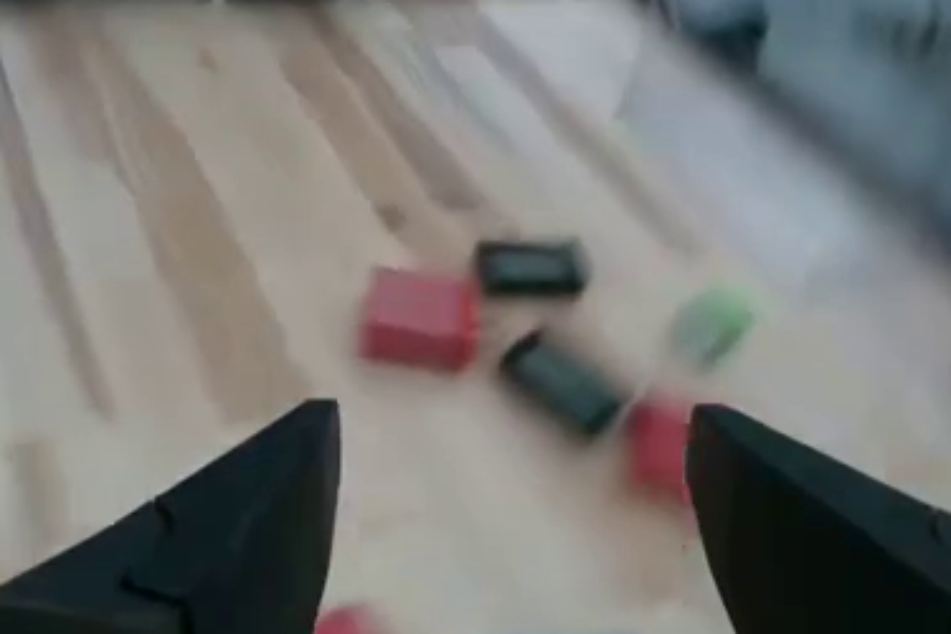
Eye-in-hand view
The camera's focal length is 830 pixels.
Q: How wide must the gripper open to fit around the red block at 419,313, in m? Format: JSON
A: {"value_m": 0.057}
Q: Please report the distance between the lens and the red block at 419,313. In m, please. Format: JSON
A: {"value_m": 0.417}
